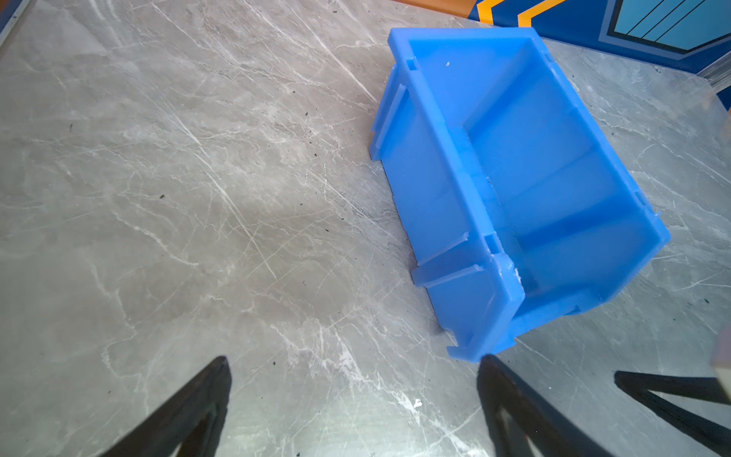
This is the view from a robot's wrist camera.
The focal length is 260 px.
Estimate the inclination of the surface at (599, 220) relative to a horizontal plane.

86°

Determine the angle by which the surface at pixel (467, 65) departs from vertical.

3°

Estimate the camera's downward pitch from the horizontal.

66°

